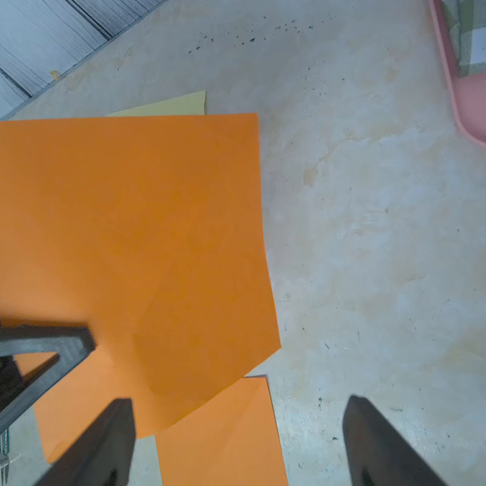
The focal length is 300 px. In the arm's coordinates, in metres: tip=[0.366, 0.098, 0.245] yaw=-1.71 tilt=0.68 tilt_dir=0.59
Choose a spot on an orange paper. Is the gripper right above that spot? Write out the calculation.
Orange paper: pixel (112, 211)
Spot straight below the gripper: (355, 290)
Gap right in the picture ≈ -0.089 m
Gap up in the picture ≈ 0.059 m
Picture right, in the arm's axes = (cos(yaw), sin(yaw)) = (cos(-1.71), sin(-1.71)) = (-0.139, -0.990)
Picture up, in the arm's axes = (-sin(yaw), cos(yaw)) = (0.990, -0.139)
Move = gap right × picture right + gap up × picture up = -0.089 × (-0.139, -0.990) + 0.059 × (0.990, -0.139) = (0.071, 0.080) m
Goal = tip + move = (0.366, 0.098) + (0.071, 0.080) = (0.437, 0.178) m
Distance to move = √(0.071² + 0.080²) = 0.107 m
Lined up (within 0.02 m)? 0.107 ≥ 0.02, so no
